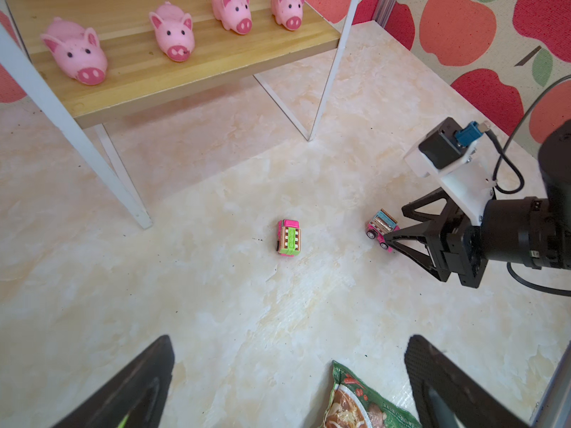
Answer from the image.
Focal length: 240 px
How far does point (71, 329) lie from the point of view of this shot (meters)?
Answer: I'd say 0.257 m.
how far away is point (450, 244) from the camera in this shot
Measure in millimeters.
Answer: I'd say 228 mm.
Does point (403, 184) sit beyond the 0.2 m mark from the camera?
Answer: Yep.
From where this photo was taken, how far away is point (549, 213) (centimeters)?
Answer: That's 19.5 cm.
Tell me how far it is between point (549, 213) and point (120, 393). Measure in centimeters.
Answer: They're about 29.8 cm apart.
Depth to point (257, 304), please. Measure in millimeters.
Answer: It's 294 mm away.
